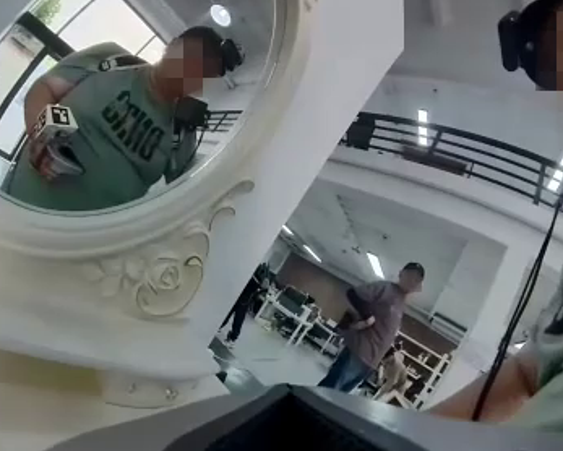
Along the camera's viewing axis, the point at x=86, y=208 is 30.0 centimeters out.
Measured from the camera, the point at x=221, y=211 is 44.1 centimeters away.
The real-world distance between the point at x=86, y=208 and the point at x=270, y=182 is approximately 34.4 centimeters.
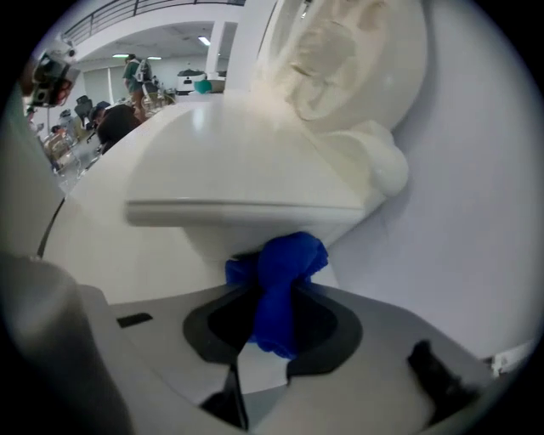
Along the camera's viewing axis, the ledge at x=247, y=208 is 6.0 centimeters out.
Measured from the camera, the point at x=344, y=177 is 8.7 centimeters away.
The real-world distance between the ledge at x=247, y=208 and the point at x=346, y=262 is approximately 13.1 centimeters.
